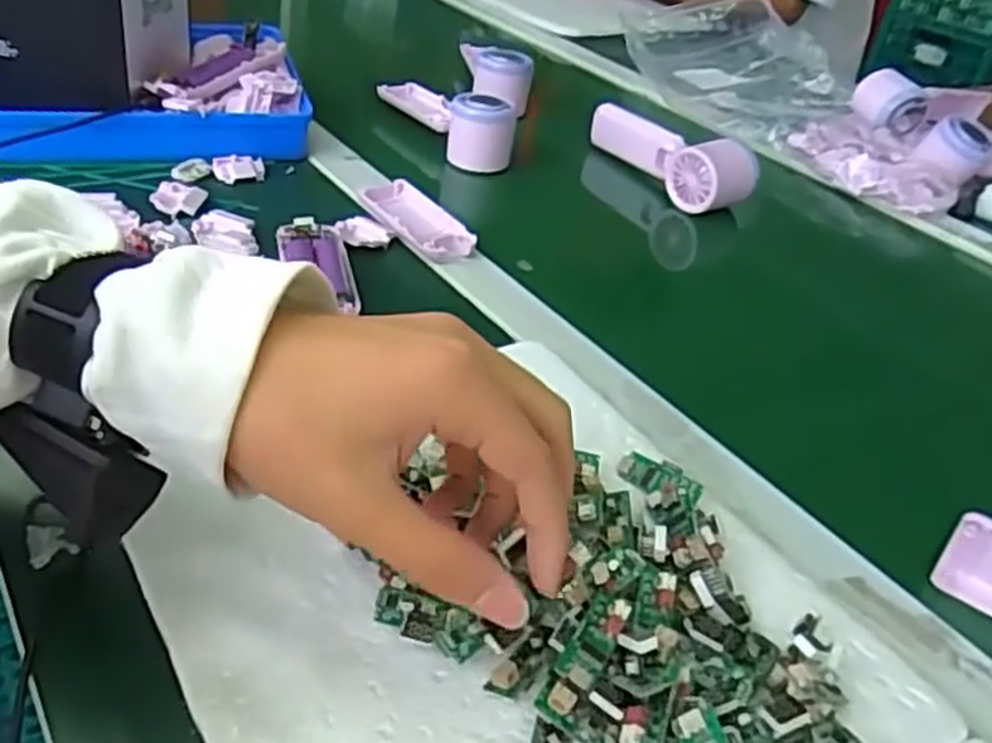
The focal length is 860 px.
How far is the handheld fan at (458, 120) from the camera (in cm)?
78.5
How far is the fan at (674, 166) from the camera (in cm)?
75.7
